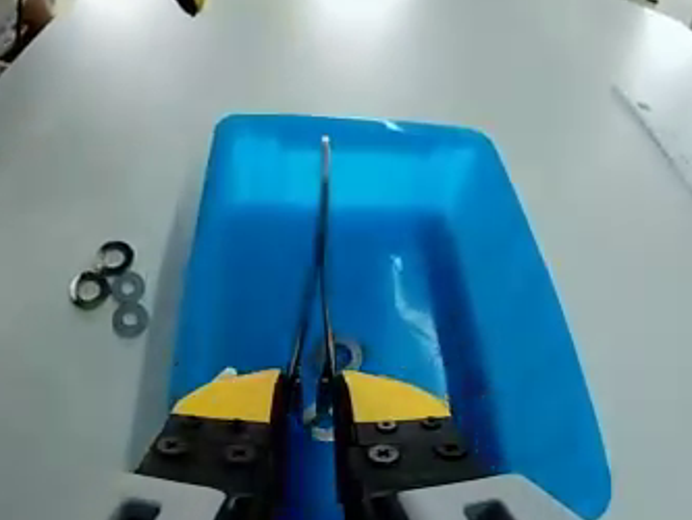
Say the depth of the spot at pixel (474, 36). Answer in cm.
The spot at pixel (474, 36) sits about 38.2 centimetres away.

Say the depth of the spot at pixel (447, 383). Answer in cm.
The spot at pixel (447, 383) sits about 17.1 centimetres away.

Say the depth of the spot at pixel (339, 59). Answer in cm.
The spot at pixel (339, 59) sits about 31.3 centimetres away.

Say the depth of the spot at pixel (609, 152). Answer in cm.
The spot at pixel (609, 152) sits about 29.6 centimetres away.

